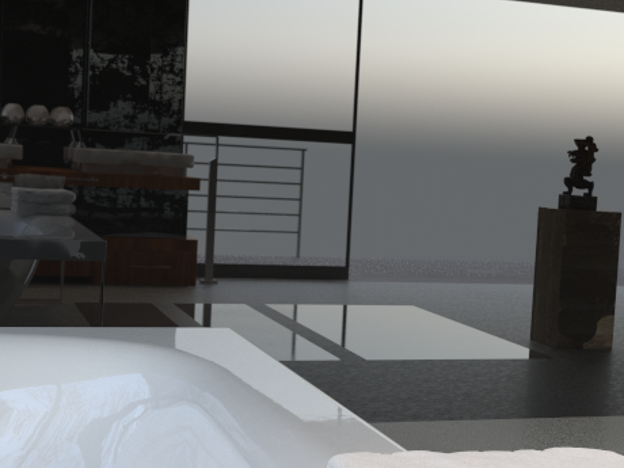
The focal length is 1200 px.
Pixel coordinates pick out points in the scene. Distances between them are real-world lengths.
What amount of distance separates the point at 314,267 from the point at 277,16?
0.82m

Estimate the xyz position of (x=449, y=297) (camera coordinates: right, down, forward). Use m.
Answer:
(0.48, 0.22, 4.14)

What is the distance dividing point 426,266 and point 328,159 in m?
0.51

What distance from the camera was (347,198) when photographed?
13.2 ft

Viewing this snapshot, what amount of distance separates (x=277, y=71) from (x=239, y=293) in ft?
2.39

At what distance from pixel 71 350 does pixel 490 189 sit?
2.07 m

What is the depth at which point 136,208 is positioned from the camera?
12.5 feet

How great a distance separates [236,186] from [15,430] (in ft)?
5.42

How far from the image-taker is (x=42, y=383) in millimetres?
2393

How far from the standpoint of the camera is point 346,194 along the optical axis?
401 cm

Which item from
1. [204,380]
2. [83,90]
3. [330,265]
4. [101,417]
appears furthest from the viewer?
[330,265]

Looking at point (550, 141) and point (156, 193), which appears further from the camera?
point (550, 141)

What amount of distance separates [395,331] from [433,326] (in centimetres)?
14

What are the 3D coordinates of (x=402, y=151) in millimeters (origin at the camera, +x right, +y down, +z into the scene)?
(305, -279, 4049)

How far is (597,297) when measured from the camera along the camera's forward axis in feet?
14.1

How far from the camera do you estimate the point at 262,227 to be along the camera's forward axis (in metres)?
3.94

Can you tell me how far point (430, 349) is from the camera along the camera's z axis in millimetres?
4133

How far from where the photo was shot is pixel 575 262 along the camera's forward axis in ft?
14.0

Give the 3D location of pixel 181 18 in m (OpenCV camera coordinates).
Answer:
(-0.40, -0.67, 3.81)

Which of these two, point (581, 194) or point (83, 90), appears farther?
point (581, 194)

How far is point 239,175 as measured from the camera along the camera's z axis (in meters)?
3.90

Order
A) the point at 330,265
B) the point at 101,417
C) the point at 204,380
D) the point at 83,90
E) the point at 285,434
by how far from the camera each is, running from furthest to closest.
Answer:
the point at 330,265, the point at 83,90, the point at 101,417, the point at 204,380, the point at 285,434

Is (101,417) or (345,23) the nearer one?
(101,417)
